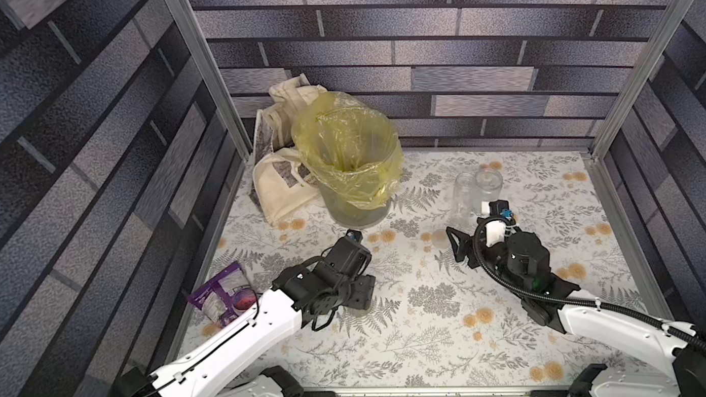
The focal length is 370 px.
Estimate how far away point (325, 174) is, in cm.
81.8
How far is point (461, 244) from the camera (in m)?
0.729
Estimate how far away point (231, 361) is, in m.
0.447
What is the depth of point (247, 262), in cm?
97.5
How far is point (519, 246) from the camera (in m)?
0.637
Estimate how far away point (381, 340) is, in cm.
84.9
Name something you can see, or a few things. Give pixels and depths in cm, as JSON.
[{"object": "grey mesh trash bin", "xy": [342, 212], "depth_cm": 103.1}]
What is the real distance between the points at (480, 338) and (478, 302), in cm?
8.6
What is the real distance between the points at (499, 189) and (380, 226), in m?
0.345
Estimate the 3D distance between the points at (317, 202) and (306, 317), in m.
0.580
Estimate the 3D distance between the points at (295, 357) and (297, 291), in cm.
37.6
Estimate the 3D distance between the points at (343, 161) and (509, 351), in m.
0.641
